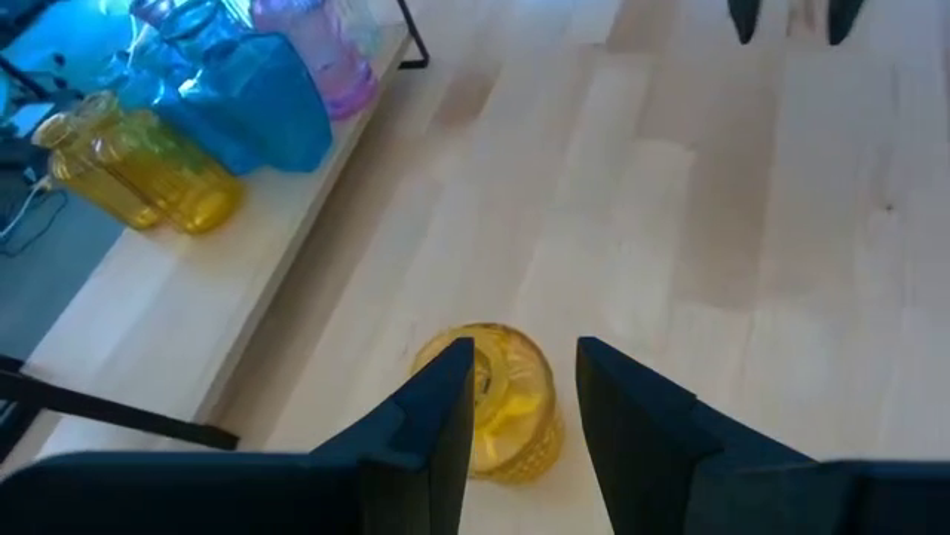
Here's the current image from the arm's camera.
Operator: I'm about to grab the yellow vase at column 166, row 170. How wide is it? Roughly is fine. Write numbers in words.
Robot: five centimetres
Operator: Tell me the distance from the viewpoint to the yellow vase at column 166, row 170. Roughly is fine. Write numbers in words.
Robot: thirty-six centimetres
